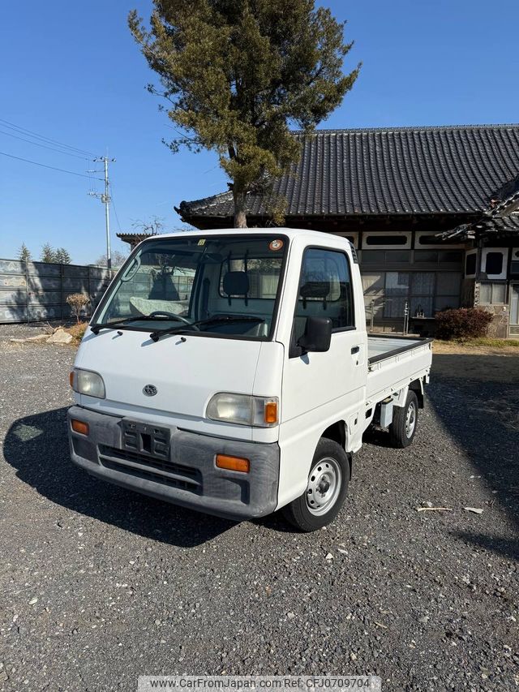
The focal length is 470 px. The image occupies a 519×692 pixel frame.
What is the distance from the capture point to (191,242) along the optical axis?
3.33m

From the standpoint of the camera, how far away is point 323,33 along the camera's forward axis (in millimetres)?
10633

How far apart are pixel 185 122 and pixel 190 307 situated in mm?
7996

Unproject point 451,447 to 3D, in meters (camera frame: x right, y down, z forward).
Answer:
(2.07, 1.10, 5.07)

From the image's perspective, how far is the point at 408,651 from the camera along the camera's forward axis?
222cm

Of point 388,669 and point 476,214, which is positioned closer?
point 388,669

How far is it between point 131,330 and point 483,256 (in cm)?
1274

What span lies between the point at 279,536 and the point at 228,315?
154 centimetres

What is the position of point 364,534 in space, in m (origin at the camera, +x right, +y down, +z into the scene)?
(0.73, 1.30, 3.24)

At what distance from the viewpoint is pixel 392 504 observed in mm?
3707

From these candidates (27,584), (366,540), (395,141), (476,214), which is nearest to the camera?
(27,584)

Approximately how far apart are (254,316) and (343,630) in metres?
1.74

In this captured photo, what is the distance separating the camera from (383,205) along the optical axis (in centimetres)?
1405

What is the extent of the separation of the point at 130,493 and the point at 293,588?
1648mm

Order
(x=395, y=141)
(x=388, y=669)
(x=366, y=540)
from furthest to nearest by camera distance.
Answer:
(x=395, y=141), (x=366, y=540), (x=388, y=669)

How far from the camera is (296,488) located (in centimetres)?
274

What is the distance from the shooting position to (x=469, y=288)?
13.8 meters

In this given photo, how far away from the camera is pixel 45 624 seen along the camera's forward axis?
235 cm

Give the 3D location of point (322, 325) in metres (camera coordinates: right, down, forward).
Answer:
(0.35, -0.11, 2.64)

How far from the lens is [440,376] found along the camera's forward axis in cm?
872

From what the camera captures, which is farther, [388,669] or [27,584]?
[27,584]

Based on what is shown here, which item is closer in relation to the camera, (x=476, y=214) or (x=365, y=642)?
(x=365, y=642)

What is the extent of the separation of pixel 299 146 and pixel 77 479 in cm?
967
